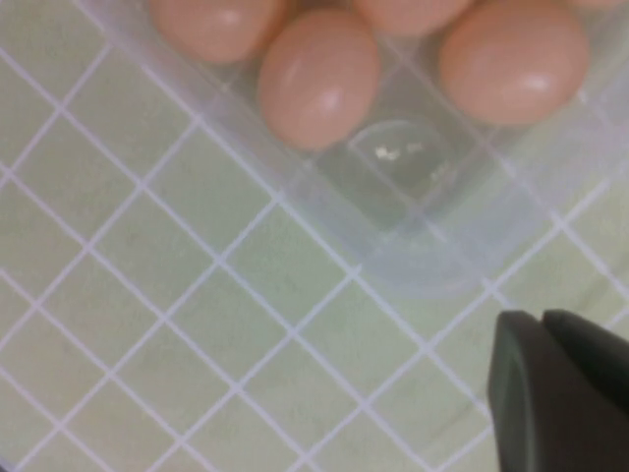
Depth estimate for the egg at pixel (317, 79), please. Give it in cm.
approx. 22.3 cm
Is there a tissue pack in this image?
no
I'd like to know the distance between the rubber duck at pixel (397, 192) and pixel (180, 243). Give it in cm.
not in this picture
